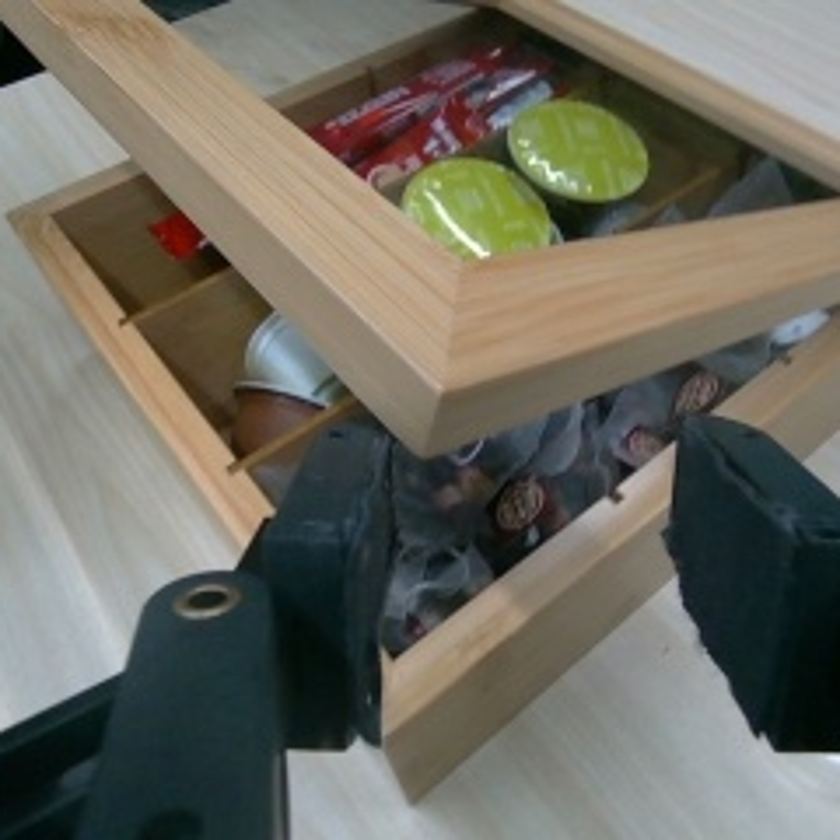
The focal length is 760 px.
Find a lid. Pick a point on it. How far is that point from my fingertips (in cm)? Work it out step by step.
Where the fingertips would meet: at (528, 463), depth ≈ 11.2 cm
Lid: at (579, 152), depth ≈ 27.6 cm
Forward = object depth - fingertip depth = 27.6 - 11.2 = 16.4 cm
Right of the fingertips ≈ 3.2 cm
Down from the fingertips ≈ -10.4 cm
Distance = √(forward² + right² + down²) = √(16.4² + 3.2² + (-10.4)²) = 19.7 cm
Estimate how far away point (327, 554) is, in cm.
7.0
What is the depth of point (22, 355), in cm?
32.5
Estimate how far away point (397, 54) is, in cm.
32.0
